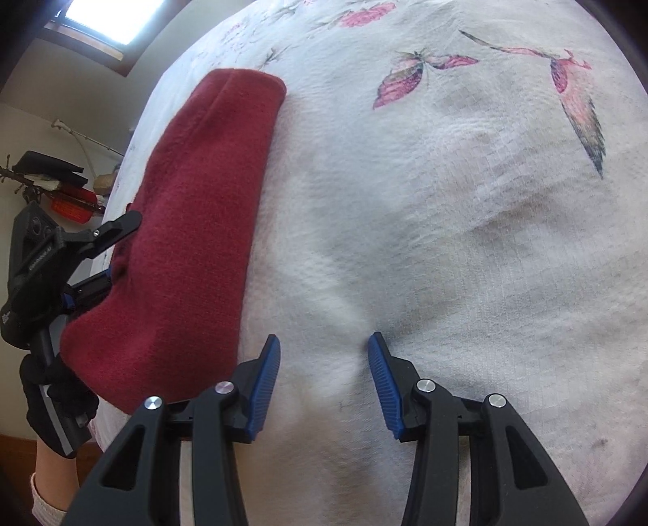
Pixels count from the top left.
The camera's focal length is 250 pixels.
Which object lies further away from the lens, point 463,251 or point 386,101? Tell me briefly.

I think point 386,101.

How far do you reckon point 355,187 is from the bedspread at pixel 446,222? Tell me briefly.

They're about 5.6 cm apart.

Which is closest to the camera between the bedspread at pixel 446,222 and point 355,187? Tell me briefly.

The bedspread at pixel 446,222 is nearer.

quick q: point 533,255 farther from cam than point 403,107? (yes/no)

no

